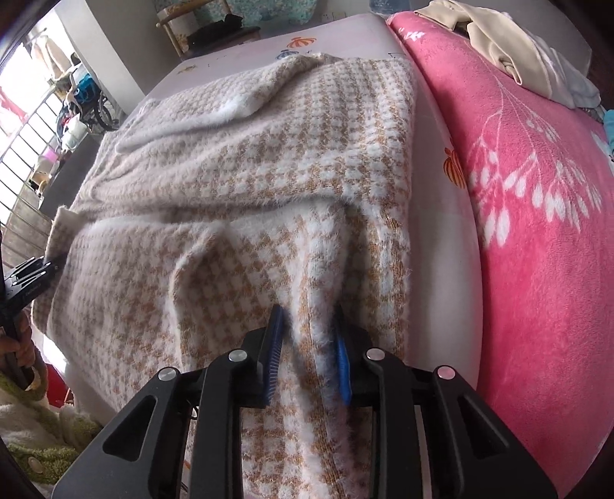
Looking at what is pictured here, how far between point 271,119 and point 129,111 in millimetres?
1829

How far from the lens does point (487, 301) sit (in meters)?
0.111

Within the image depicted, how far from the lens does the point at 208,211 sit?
0.151 m

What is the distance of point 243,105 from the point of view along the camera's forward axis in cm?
15.7

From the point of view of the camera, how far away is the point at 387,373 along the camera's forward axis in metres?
0.067

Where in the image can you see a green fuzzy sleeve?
(58, 438)

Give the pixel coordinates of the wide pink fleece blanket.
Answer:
(537, 230)

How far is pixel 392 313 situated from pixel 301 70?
225 millimetres

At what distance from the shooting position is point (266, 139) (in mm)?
142

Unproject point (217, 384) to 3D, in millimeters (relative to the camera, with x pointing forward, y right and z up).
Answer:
(62, -27, -40)

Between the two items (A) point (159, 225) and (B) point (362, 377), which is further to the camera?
(A) point (159, 225)

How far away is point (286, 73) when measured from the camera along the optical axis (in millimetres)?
174

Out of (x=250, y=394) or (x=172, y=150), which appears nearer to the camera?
(x=250, y=394)

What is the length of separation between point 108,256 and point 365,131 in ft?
0.713

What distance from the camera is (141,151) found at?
0.189 m

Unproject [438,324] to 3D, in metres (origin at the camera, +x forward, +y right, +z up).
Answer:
(0.108, 0.070, -0.037)

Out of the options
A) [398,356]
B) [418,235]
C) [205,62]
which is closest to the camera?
[398,356]

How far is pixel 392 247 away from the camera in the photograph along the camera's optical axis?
0.110 m

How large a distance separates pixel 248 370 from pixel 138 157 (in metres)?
0.233
